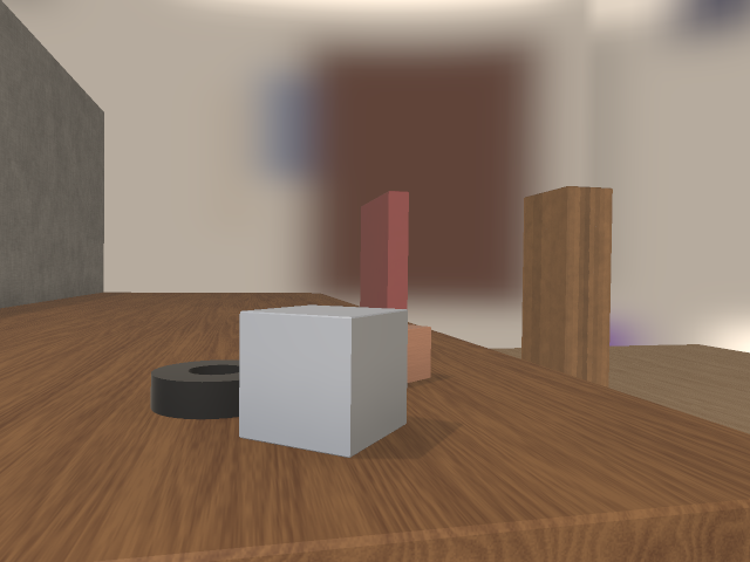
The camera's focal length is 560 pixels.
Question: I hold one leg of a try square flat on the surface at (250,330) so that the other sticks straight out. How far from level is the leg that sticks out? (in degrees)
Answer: 0

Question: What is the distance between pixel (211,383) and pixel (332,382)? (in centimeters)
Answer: 8.4

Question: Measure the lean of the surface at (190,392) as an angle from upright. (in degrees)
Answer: 0

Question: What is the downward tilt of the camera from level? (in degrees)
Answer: 1

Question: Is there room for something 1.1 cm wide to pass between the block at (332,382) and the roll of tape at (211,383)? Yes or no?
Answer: Yes

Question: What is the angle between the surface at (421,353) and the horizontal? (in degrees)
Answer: 90

